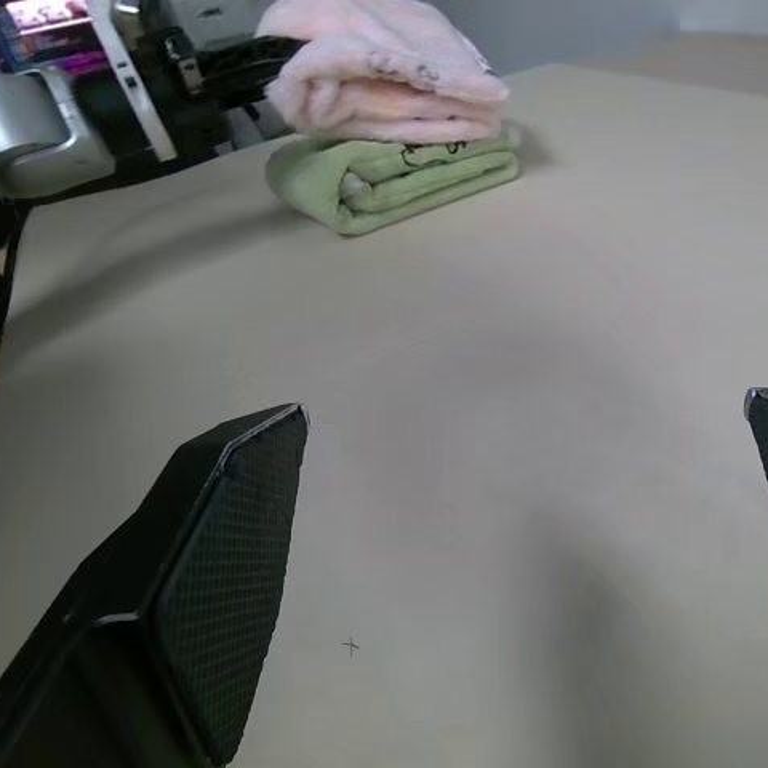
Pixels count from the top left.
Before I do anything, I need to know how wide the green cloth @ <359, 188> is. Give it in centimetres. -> Around 5.1 cm.
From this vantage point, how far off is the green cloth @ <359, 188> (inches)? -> Around 15.9 in.
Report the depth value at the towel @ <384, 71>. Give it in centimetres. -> Around 37.6 cm.
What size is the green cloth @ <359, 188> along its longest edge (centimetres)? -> Around 16.6 cm.
